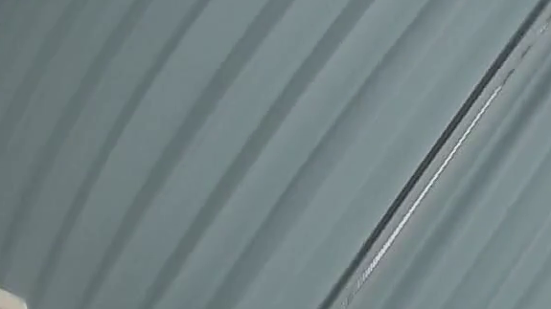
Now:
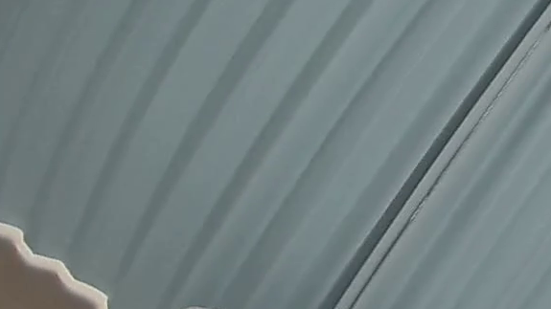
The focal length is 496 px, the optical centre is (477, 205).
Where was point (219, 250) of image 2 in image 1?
[177, 298]
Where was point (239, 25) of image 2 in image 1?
[200, 73]
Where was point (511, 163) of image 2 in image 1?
[467, 212]
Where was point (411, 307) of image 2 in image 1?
out of view
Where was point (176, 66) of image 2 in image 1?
[137, 112]
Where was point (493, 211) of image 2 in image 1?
[449, 260]
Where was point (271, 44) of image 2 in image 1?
[231, 93]
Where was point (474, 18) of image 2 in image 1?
[431, 71]
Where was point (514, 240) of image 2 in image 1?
[470, 288]
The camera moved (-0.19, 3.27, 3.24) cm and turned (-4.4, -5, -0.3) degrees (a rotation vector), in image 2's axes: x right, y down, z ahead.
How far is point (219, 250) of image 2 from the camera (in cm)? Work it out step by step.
In image 1: (177, 298)
Lens distortion: too large to triangulate
Depth ≈ 138.9 cm
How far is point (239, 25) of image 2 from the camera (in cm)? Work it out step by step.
In image 1: (200, 73)
Lens distortion: too large to triangulate
Depth ≈ 131.3 cm
